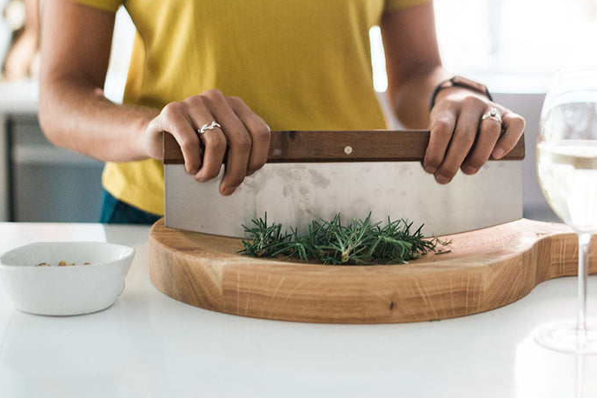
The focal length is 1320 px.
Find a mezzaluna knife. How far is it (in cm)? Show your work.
Location: (345, 186)
Edge pixels: (166, 189), (521, 183)
Span in the image = √((521 - 166)² + (189 - 183)²) = 355 px
Physical span ≈ 31.9 cm
Distance from the camera = focal length · physical span / span in the image = 1320 · 31.9 / 355 = 118.6 cm
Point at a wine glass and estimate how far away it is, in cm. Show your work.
Location: (587, 178)
Edge pixels: (578, 352), (592, 71)
Span in the image = √((592 - 578)² + (352 - 71)²) = 281 px
Physical span ≈ 21.1 cm
Distance from the camera = focal length · physical span / span in the image = 1320 · 21.1 / 281 = 99.1 cm
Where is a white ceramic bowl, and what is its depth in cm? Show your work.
Location: (66, 279)
Edge pixels: (2, 281), (126, 272)
Span in the image = √((126 - 2)² + (281 - 272)²) = 124 px
Physical span ≈ 10.2 cm
Distance from the camera = focal length · physical span / span in the image = 1320 · 10.2 / 124 = 108.6 cm
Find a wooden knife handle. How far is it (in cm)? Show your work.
Location: (343, 146)
Edge pixels: (164, 149), (522, 143)
Span in the image = √((522 - 164)² + (149 - 143)²) = 358 px
Physical span ≈ 31.8 cm
Distance from the camera = focal length · physical span / span in the image = 1320 · 31.8 / 358 = 117.3 cm
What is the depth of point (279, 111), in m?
1.501
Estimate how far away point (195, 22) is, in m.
1.453
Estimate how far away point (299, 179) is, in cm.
117.6
